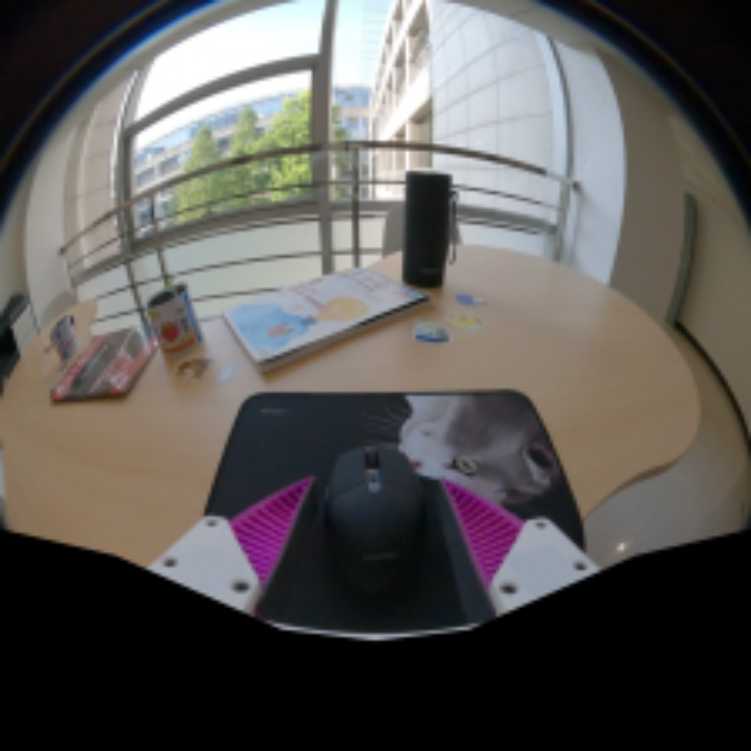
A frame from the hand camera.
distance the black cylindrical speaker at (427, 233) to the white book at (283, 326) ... 28.3 centimetres
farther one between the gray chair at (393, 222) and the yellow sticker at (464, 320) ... The gray chair
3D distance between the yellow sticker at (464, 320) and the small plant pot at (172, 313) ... 41.1 centimetres
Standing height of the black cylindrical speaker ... 19.8 centimetres
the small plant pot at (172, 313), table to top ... 8.4 centimetres
